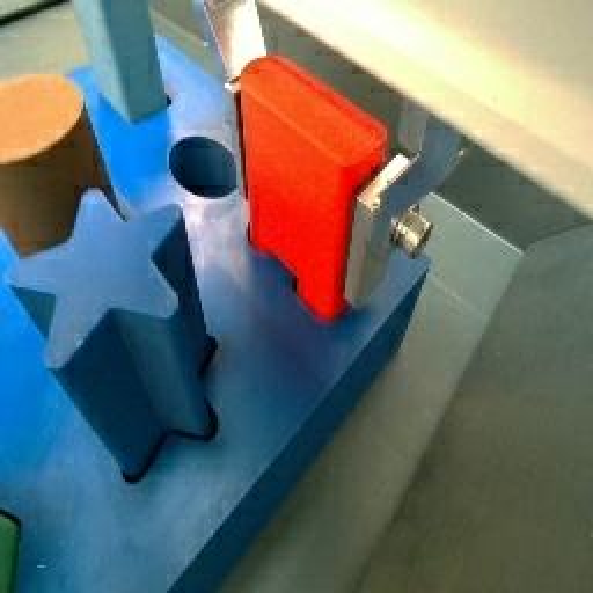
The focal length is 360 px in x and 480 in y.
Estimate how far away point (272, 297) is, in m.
0.148
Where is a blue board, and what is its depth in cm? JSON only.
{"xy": [281, 381], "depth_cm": 13.0}
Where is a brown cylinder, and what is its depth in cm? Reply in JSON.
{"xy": [56, 123], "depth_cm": 11.7}
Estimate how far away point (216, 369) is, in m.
0.131
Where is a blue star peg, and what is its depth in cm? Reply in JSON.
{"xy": [119, 306], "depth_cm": 8.6}
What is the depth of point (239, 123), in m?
0.134
